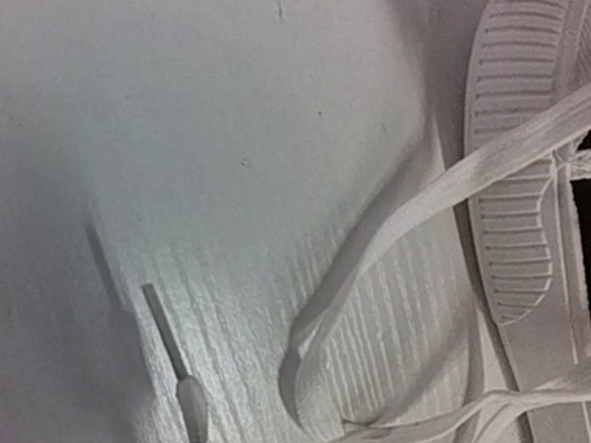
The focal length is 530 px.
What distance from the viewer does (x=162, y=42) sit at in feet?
0.378

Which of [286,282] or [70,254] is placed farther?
[286,282]

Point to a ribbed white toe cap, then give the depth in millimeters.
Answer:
[526, 121], 127 millimeters

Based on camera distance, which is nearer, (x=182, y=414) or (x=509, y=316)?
(x=182, y=414)

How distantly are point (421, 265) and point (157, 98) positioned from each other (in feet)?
0.283

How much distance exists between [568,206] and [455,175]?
3.3 cm

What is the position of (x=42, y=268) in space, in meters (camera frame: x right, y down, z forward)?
(-0.054, 0.011, 0.105)

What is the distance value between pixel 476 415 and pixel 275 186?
106 mm

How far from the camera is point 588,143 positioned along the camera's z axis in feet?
0.416

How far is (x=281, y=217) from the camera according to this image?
13.0 cm

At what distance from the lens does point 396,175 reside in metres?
0.145

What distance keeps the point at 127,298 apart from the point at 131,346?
0.011 m

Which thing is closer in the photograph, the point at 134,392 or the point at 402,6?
the point at 134,392

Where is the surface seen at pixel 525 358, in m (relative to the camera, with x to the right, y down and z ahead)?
(0.074, 0.043, 0.156)

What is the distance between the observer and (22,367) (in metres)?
0.103

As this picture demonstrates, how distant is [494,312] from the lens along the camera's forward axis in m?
0.157

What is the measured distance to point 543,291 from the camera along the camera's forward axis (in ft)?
0.454

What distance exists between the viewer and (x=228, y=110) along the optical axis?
123 millimetres
